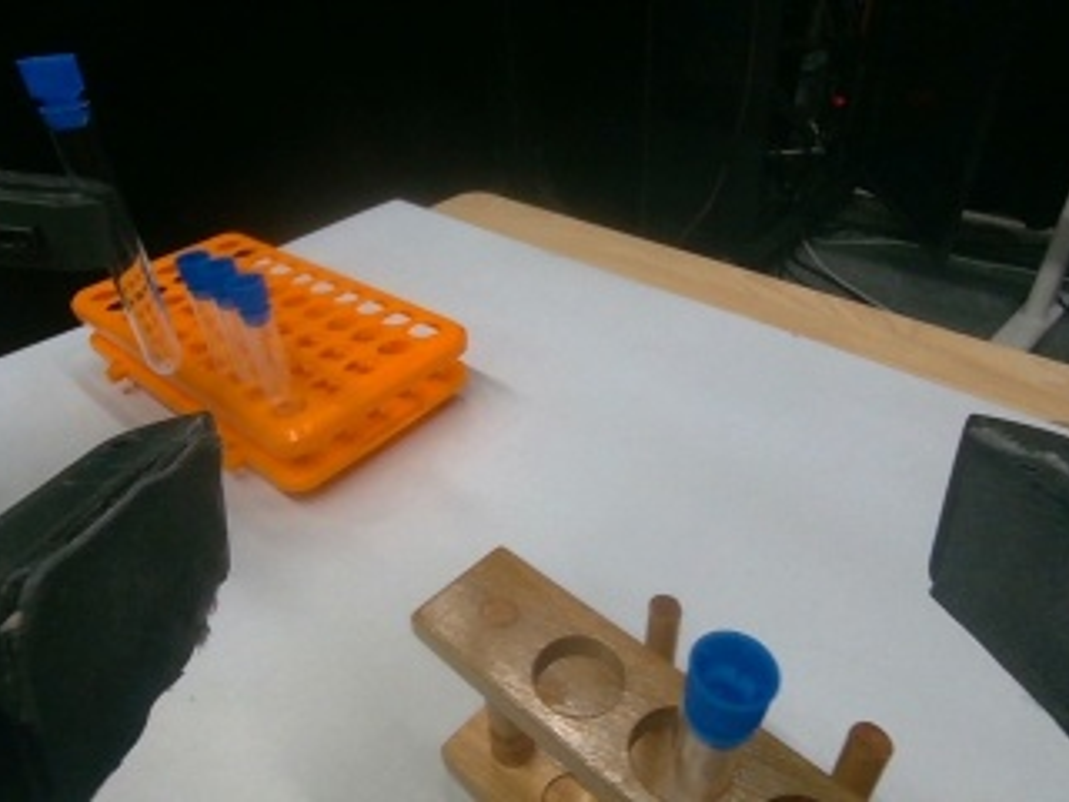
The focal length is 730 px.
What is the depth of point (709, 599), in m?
0.296
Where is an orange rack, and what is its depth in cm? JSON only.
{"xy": [372, 345], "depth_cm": 38.5}
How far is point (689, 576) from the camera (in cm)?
30.6
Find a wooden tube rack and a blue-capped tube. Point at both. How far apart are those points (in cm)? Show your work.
Wooden tube rack: pixel (566, 740), depth ≈ 16.5 cm
Blue-capped tube: pixel (733, 673), depth ≈ 13.6 cm
Difference in the image plane ≈ 3.9 cm
Depth difference = 16.5 − 13.6 = 2.9 cm
Total distance = √(difference in the image plane² + depth difference²) = √(3.9² + 2.9²) = 4.9 cm
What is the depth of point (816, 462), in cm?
35.6
